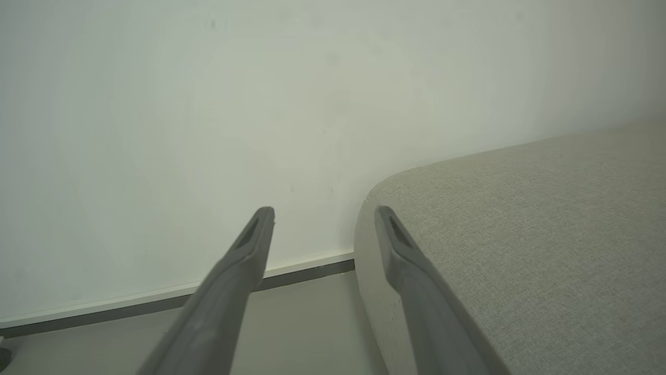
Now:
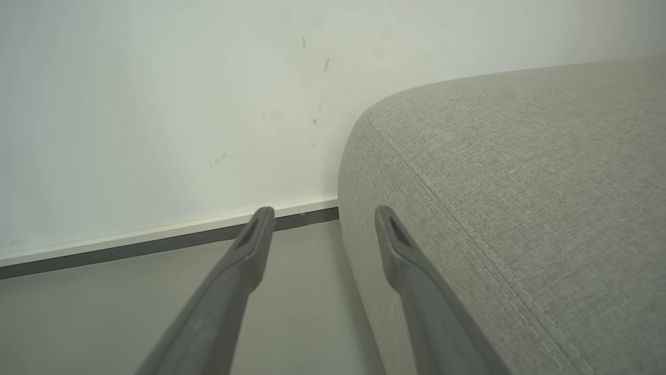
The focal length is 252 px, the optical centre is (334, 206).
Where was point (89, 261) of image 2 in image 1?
[135, 312]
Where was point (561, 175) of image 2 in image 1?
[504, 257]
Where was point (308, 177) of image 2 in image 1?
[327, 235]
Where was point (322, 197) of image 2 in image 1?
[340, 250]
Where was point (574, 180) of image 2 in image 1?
[511, 261]
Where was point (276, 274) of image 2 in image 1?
[300, 323]
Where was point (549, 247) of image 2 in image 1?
[491, 309]
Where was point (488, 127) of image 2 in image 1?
[459, 216]
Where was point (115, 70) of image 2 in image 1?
[178, 161]
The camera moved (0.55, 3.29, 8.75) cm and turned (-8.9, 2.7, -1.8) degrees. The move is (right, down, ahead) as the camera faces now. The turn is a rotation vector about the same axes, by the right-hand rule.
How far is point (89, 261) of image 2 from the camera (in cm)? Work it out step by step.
Same point in image 1: (135, 312)
Lens distortion: too large to triangulate
Depth by eye ≈ 52.9 cm
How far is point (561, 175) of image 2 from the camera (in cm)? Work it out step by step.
Same point in image 1: (504, 257)
Lens distortion: too large to triangulate
Depth by eye ≈ 14.1 cm
